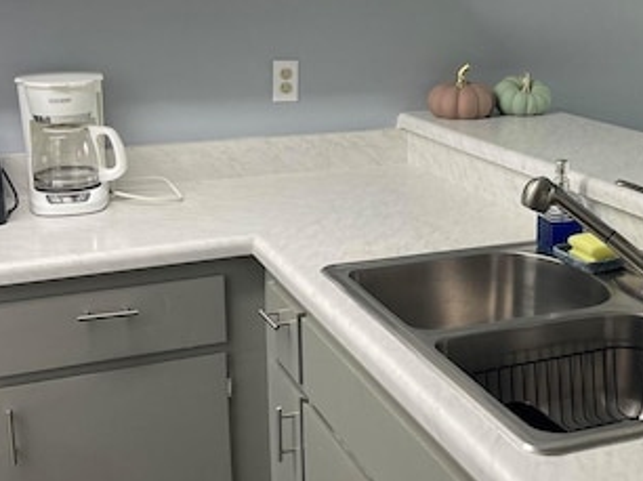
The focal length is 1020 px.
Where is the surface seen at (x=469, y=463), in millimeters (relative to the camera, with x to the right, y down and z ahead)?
(175, 262, 1209)

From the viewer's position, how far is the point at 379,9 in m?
2.73

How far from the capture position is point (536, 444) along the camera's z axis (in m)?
1.17

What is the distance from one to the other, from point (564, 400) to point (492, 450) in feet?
1.46

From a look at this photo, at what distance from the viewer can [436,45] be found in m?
2.81

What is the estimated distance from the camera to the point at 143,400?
218 centimetres

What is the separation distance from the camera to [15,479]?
2.13 metres

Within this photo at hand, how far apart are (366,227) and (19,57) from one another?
95 centimetres

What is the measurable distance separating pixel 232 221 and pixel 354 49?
72 centimetres

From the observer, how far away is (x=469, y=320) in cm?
196

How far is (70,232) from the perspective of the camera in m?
2.21

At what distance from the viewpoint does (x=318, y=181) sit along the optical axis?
2629mm

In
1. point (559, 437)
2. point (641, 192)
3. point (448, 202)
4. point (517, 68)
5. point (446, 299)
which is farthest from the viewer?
point (517, 68)

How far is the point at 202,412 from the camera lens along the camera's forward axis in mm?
2231

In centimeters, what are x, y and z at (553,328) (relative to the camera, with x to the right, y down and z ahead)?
(36, 14, 156)

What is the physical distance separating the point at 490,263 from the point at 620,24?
1.39 meters

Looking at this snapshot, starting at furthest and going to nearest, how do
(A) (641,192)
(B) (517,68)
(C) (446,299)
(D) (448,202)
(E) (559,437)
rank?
(B) (517,68), (D) (448,202), (C) (446,299), (A) (641,192), (E) (559,437)

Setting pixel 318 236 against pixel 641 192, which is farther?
pixel 318 236

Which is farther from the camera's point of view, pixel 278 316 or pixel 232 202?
pixel 232 202

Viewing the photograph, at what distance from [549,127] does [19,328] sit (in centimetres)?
134

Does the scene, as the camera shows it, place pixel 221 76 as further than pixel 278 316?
Yes

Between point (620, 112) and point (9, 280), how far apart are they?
1903 mm

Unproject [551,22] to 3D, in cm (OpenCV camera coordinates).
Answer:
(67, -64, 291)
